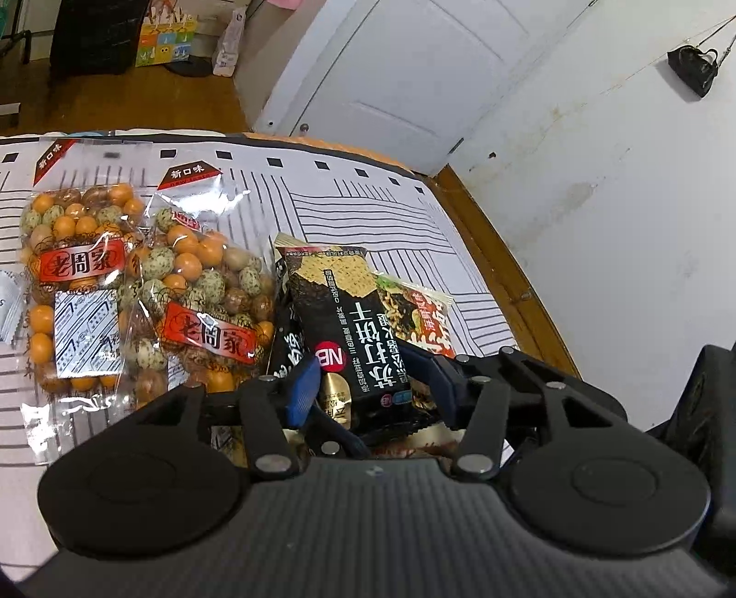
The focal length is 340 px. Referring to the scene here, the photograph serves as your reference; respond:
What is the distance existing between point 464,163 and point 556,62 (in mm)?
715

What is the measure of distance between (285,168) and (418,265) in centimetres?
16.9

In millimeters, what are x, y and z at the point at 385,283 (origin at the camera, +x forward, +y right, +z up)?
(236, 9, 1)

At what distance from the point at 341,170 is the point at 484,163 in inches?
53.57

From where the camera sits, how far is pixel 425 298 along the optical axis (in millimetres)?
248

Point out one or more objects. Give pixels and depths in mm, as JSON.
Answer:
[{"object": "gold packet", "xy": [335, 395], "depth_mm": 149}, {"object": "orange noodle-snack packet", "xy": [414, 313], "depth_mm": 229}, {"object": "black soda-cracker packet", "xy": [342, 317], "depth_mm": 183}]

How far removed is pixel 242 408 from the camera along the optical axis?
0.275ft

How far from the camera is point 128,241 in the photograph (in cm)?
16.1

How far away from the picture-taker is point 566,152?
3.996ft

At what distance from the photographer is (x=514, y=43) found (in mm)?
1082

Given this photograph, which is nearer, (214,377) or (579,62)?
(214,377)

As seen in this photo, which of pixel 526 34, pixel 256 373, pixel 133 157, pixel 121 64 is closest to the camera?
pixel 256 373

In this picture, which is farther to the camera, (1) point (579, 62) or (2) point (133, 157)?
(1) point (579, 62)

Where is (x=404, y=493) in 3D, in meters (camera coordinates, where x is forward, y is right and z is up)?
(0.053, 0.006, -0.037)

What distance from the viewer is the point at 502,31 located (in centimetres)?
101.6

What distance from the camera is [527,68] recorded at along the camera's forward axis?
1.234 metres

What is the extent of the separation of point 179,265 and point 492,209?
61.38 inches

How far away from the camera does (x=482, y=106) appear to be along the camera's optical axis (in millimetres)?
1389
